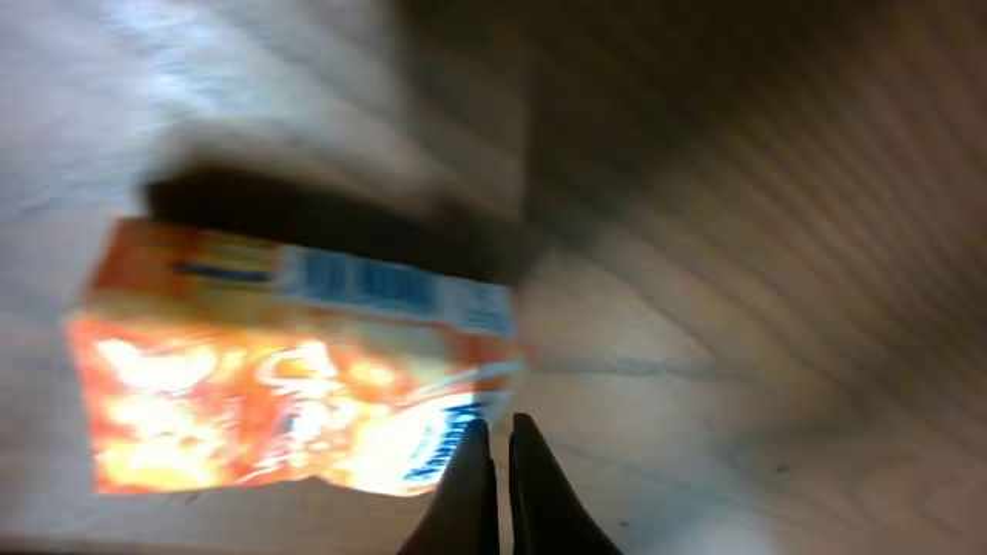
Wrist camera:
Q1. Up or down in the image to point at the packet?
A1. Up from the camera's view.

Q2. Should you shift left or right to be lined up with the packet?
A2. Left for the packet.

